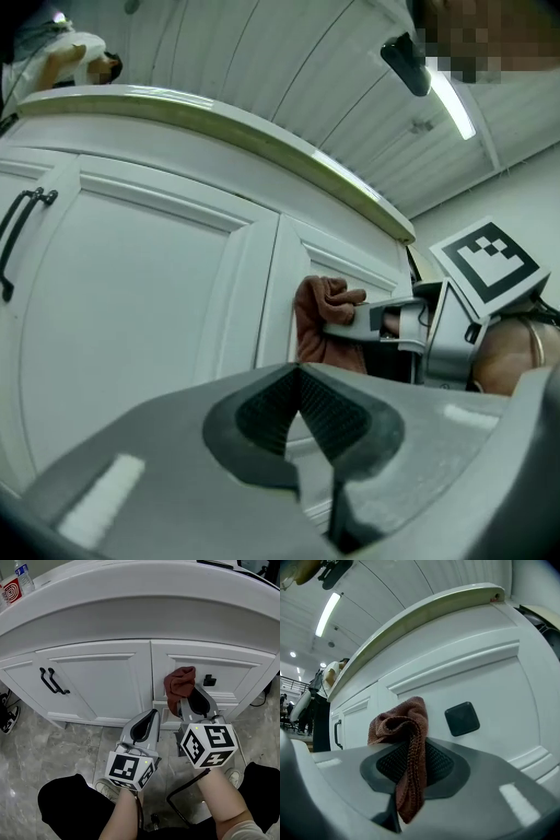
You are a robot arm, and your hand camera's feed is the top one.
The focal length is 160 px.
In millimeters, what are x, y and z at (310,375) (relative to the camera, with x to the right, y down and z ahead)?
(18, 58, 90)

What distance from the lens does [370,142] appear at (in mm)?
1565

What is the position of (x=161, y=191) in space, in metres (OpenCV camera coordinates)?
(-0.131, -0.097, 0.149)

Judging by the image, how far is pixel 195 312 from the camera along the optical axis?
14.2 centimetres

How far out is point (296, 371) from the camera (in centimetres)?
9.9

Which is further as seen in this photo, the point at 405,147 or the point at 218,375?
the point at 405,147

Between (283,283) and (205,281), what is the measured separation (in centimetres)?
8.2

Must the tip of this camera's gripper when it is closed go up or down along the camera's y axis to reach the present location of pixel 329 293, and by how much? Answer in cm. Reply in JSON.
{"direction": "up", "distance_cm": 4.0}

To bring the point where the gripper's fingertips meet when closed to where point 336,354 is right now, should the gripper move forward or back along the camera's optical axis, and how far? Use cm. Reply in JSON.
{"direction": "forward", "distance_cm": 3.6}

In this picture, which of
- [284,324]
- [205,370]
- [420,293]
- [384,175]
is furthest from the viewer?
[384,175]

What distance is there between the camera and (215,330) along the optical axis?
0.143 meters

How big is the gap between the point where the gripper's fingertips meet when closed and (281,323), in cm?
6.4

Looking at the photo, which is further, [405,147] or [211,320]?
[405,147]

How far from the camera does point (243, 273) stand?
167 mm

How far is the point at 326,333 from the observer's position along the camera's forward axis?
15.6cm

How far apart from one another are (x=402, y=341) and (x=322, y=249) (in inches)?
6.00

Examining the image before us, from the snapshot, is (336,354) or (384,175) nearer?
(336,354)

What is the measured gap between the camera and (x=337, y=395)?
0.067 meters

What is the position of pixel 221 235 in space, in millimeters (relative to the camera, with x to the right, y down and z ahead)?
(-64, -48, 172)

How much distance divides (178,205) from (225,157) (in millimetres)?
106

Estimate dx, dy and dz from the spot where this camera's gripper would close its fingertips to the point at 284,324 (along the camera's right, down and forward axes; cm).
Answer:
(-1.2, -0.7, 6.2)

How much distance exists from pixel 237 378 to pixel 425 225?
10.808ft

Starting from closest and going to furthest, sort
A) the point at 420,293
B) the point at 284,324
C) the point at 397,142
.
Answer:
the point at 420,293 → the point at 284,324 → the point at 397,142

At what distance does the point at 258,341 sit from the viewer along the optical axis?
6.16 inches

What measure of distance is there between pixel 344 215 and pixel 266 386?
0.284 metres

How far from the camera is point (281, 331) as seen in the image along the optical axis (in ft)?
0.550

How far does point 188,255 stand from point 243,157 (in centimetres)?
16.7
